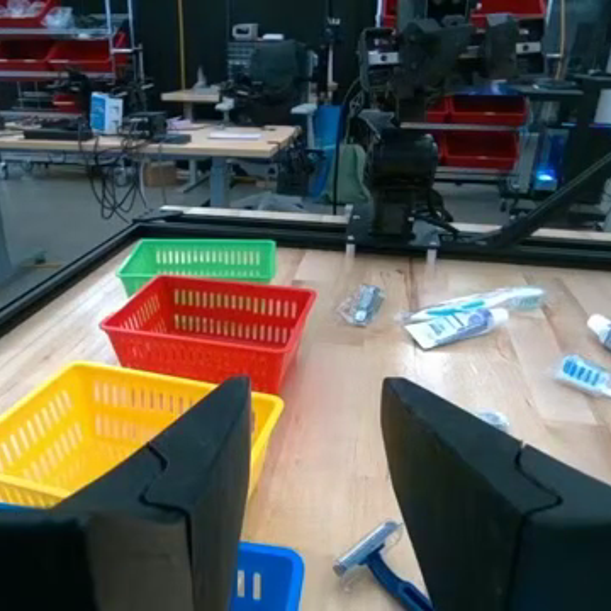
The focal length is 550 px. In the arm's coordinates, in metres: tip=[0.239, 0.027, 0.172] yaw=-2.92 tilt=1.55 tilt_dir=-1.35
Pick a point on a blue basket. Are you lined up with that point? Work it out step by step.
Blue basket: at (262, 574)
Going straight down, the gripper lands: below the picture
Offset right in the picture ≈ -0.010 m
Offset up in the picture ≈ 0.071 m
Picture right, in the arm's axes = (cos(yaw), sin(yaw)) = (cos(-2.92), sin(-2.92)) = (-0.976, -0.220)
Picture up, in the arm's axes = (-sin(yaw), cos(yaw)) = (0.220, -0.976)
Move = offset right × picture right + offset up × picture up = -0.010 × (-0.976, -0.220) + 0.071 × (0.220, -0.976) = (0.025, -0.067) m
New position = tip + move = (0.239, 0.027) + (0.025, -0.067) = (0.264, -0.040) m
Distance to move = √(0.025² + (-0.067)²) = 0.072 m
Lined up (within 0.02 m)? 0.072 ≥ 0.02, so no
